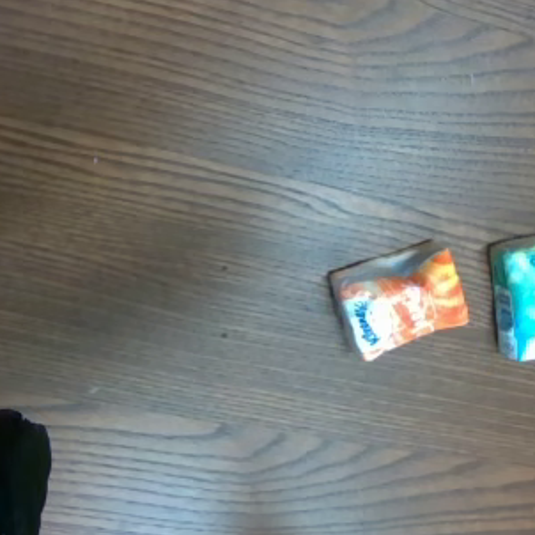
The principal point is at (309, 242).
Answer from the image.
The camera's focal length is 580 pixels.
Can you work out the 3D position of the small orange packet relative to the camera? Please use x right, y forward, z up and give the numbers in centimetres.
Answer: (5.3, 34.1, -2.9)
